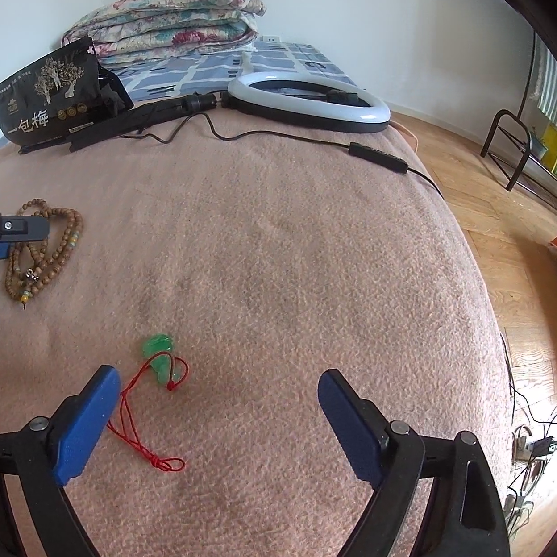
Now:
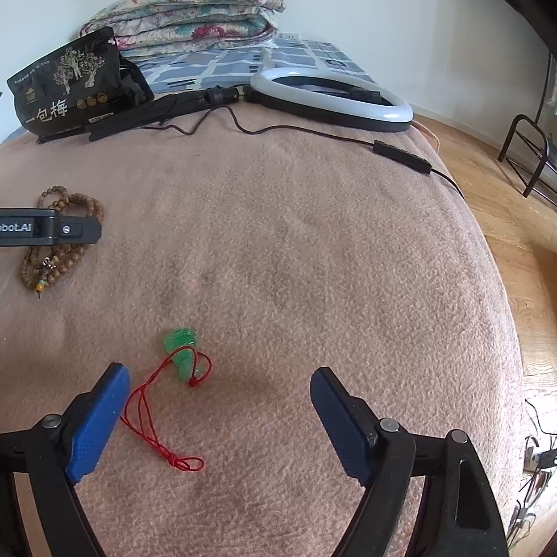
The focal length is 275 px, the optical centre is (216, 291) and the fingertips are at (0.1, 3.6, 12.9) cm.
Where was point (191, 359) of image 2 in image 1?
[168, 363]
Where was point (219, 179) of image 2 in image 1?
[195, 187]
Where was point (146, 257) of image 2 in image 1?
[124, 266]
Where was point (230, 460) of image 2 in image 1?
[209, 460]
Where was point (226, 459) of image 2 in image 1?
[205, 459]
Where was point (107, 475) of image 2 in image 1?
[94, 478]
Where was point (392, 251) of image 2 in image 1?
[365, 252]
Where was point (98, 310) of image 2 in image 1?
[80, 319]
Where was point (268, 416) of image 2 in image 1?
[244, 417]
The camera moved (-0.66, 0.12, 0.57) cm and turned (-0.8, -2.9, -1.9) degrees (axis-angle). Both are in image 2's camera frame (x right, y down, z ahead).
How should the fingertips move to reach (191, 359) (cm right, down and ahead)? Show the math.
In image 1: (168, 363)
Lens distortion: too large to triangulate
Estimated depth ≈ 14.0 cm
Right of the camera = (x − centre x) × depth ÷ focal length = (191 − 216) × 14.0 ÷ 275 = -1.3 cm
Down from the camera = (y − centre y) × depth ÷ focal length = (359 − 291) × 14.0 ÷ 275 = 3.5 cm
From the fingertips = (right, down, depth) − fingertips = (-1.3, 3.5, 14.0) − (0.1, 3.6, 12.9) = (-1.4, -0.1, 1.1) cm
Would closing now pinch that exact spot? maybe
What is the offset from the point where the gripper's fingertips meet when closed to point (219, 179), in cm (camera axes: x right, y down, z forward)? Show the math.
In image 1: (195, 187)
Lens distortion: small
Corrected for the turn = (195, 187) rotated by (0.8, 2.9, 1.9) degrees = (212, 182)
Parallax in x = 212 − 219 = -7 px, too small to triangulate
Estimated depth ≈ 22.0 cm
Right of the camera ≈ 0.3 cm
Down from the camera ≈ -9.6 cm
From the fingertips = (right, down, depth) − fingertips = (0.3, -9.6, 22.0) − (0.1, 3.6, 12.9) = (0.2, -13.2, 9.1) cm
Would closing now pinch that exact spot? no
